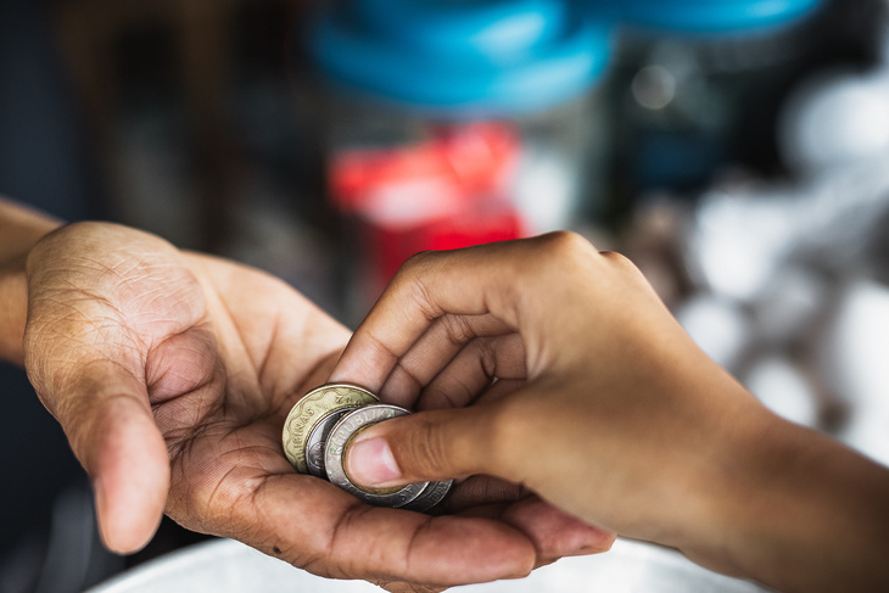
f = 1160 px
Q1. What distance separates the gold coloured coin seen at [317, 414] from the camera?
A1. 29.6 centimetres

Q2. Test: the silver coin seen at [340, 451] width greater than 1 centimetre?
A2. yes

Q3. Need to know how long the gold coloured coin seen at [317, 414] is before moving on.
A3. 2.4 centimetres

